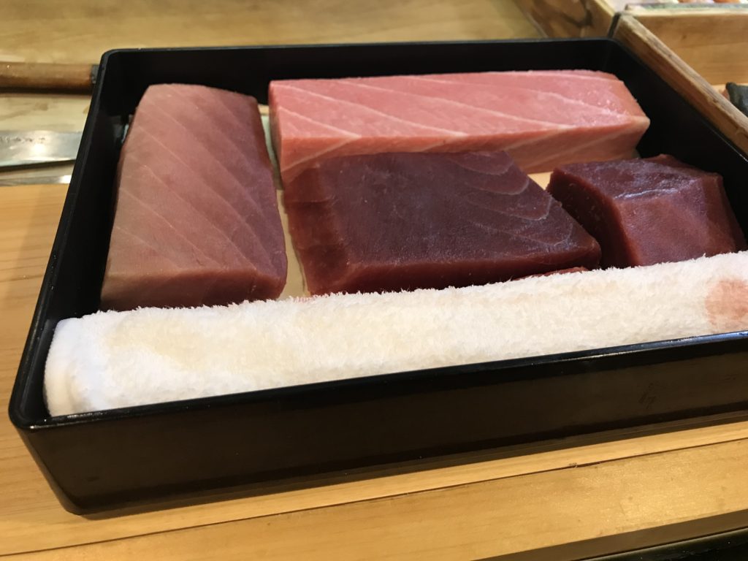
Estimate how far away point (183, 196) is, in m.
0.318
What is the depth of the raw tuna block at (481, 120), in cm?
39.3
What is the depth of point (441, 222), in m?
0.323
